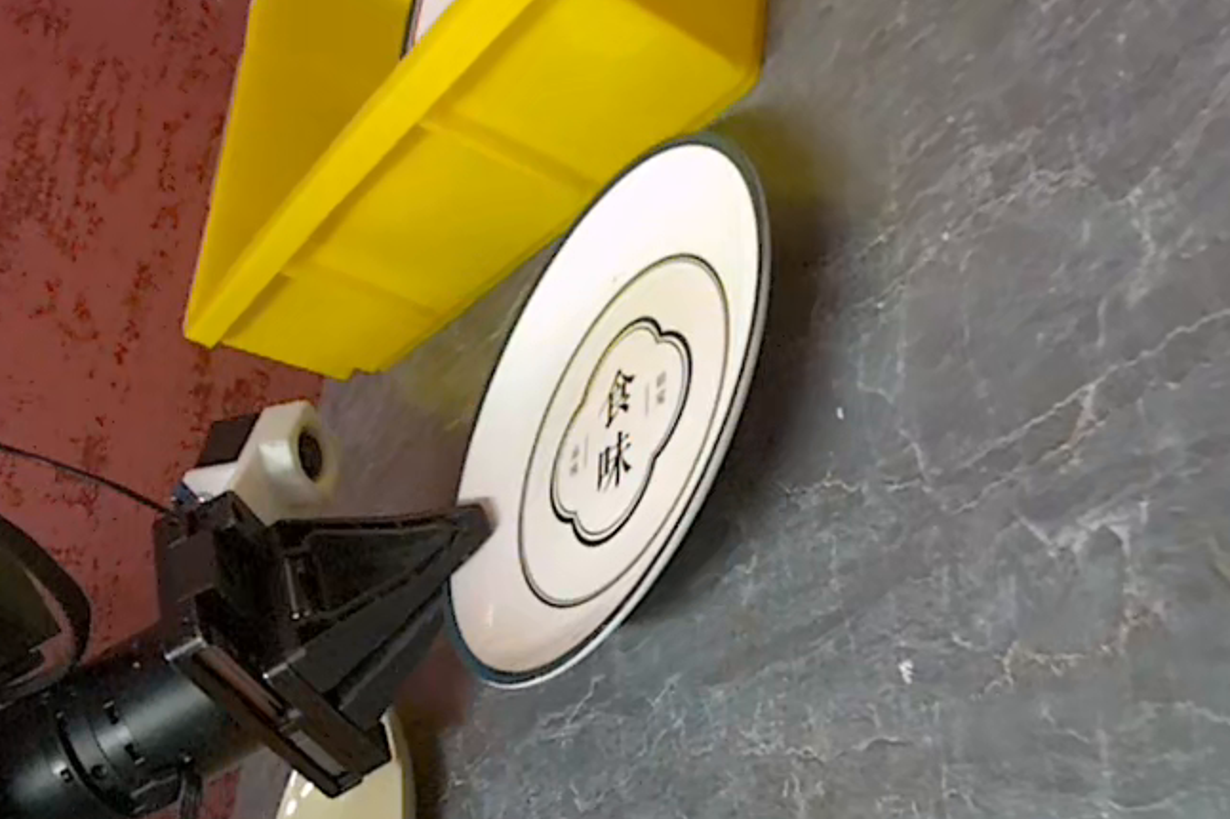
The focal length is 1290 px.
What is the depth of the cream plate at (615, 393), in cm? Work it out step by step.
True span ~ 18.1 cm
Opposite edges: (504, 682), (713, 140)
Apparent span = sqrt((713 - 504)**2 + (682 - 140)**2) = 581 px
Distance = focal length * true span / apparent span = 1290 * 18.1 / 581 = 40.2 cm
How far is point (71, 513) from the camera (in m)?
0.74
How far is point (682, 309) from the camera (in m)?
0.41
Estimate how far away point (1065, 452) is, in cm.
29.4
